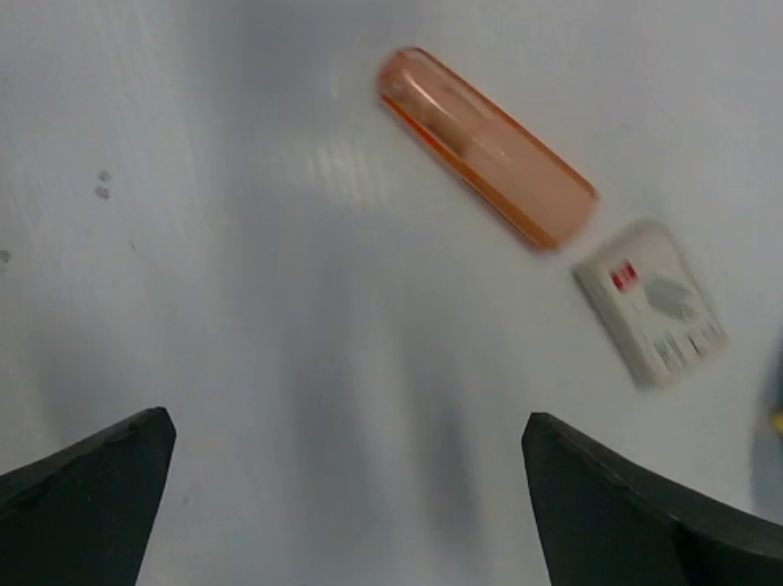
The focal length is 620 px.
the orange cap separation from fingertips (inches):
4.3
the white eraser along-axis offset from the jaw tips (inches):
2.7
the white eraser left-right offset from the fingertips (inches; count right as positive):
+4.1
